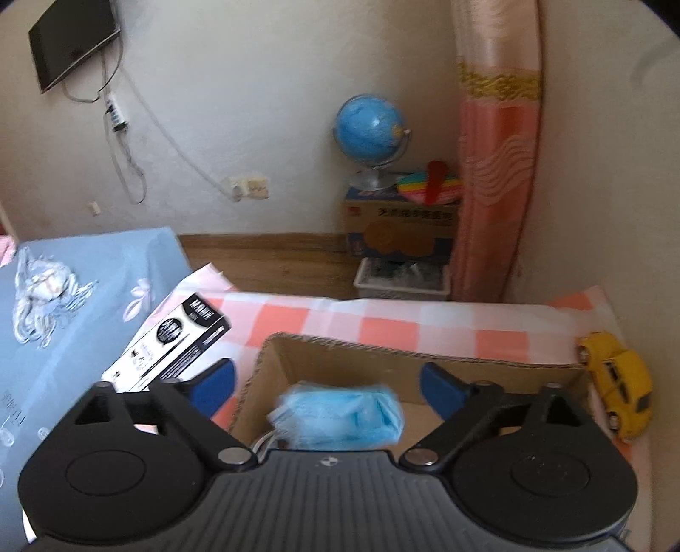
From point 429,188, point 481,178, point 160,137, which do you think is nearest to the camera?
point 481,178

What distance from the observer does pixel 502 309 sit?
29.6 centimetres

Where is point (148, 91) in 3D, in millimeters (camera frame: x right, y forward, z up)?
(-734, 941, 810)

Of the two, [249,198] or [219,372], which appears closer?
[219,372]

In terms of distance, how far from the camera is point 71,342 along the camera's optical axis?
490mm

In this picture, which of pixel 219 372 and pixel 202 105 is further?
pixel 202 105

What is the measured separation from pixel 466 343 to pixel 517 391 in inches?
3.56

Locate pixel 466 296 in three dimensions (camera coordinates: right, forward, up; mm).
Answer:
(357, 776, -14)

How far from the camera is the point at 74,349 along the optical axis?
0.49m

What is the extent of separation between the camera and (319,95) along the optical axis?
2.920ft

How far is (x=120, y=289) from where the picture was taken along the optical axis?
0.62 meters

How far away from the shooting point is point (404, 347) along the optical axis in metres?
0.28

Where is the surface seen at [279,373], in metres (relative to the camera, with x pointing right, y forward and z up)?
(-0.037, 0.231, -0.062)

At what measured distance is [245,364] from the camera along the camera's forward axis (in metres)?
0.29

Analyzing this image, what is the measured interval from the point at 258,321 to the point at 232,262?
1.09 metres

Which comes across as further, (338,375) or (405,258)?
(405,258)

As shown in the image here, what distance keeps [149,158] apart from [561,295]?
1.54 m

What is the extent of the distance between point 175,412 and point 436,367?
0.10 metres

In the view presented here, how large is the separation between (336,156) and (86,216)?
1.64m

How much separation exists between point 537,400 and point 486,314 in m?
0.24

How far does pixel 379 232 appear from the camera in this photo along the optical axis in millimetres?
917

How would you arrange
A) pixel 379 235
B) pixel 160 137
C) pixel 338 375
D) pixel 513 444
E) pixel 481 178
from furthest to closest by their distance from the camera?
pixel 160 137
pixel 379 235
pixel 481 178
pixel 338 375
pixel 513 444

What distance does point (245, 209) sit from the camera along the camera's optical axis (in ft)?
4.22
